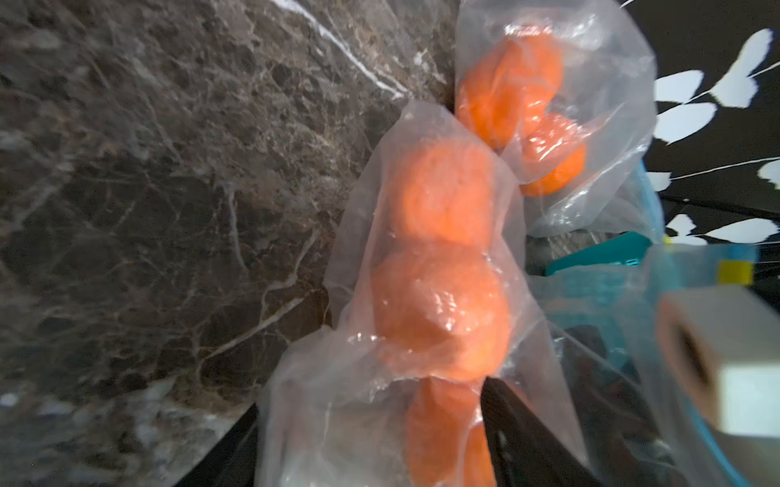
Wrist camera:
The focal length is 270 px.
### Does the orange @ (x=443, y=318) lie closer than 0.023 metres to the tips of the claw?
no

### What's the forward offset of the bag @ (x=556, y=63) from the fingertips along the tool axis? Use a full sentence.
Counting only the direction the gripper points, the bag @ (x=556, y=63) is ahead of the jaw tips by 7.5 inches.

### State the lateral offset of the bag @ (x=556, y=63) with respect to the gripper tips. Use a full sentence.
The left/right gap between the gripper fingers and the bag @ (x=556, y=63) measures 5.5 inches right.

